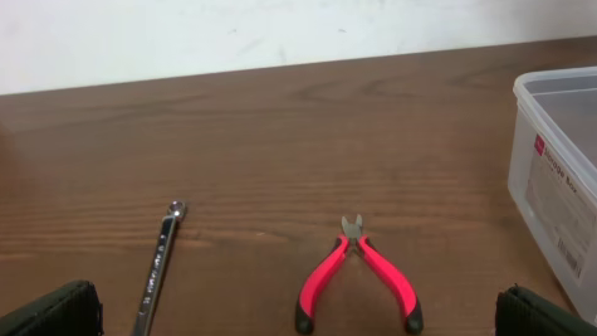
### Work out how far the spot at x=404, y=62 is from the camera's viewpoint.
Depth: 567 millimetres.

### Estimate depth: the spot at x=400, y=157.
It's roughly 396 millimetres from the lens.

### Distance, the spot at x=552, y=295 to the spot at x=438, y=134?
Approximately 199 millimetres.

